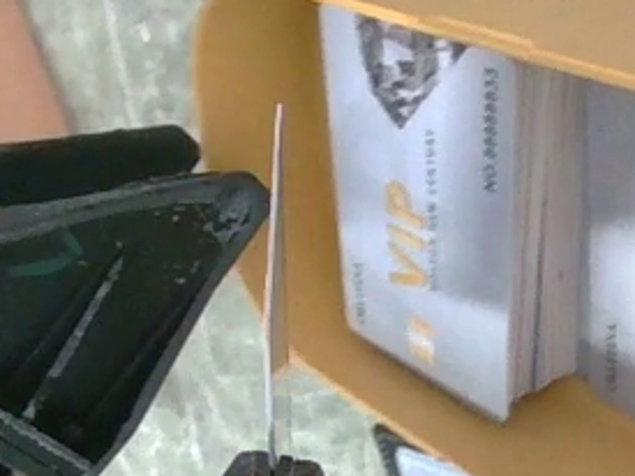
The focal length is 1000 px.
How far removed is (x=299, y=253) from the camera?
0.267 meters

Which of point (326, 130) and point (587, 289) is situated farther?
point (326, 130)

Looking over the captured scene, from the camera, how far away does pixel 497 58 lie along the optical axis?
7.14 inches

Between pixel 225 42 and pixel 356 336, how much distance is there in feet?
0.263

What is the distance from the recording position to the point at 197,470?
1.626 ft

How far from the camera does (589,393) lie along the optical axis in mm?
230

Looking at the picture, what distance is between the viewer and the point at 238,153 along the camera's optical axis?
9.96 inches

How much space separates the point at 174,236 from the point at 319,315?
0.167ft

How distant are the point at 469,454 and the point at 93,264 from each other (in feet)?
0.311

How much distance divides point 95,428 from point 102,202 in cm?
5.3

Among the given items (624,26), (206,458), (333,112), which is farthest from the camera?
(206,458)

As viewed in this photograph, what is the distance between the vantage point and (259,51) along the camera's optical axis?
0.787 ft

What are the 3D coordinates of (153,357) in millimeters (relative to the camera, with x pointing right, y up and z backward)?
(-39, -28, -236)

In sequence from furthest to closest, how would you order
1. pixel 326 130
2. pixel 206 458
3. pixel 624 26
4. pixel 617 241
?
pixel 206 458, pixel 326 130, pixel 617 241, pixel 624 26

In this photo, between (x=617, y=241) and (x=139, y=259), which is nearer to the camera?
(x=617, y=241)

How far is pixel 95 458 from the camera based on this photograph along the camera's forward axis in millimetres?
227

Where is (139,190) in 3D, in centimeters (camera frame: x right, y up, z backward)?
(-4.0, 1.0, -22.8)

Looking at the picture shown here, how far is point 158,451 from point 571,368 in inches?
13.72

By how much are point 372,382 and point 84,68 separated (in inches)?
8.48

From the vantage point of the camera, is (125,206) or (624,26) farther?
(125,206)

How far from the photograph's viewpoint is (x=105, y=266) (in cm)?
22.8

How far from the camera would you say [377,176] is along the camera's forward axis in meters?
0.224

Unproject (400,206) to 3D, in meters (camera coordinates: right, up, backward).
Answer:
(0.018, 0.006, -0.220)
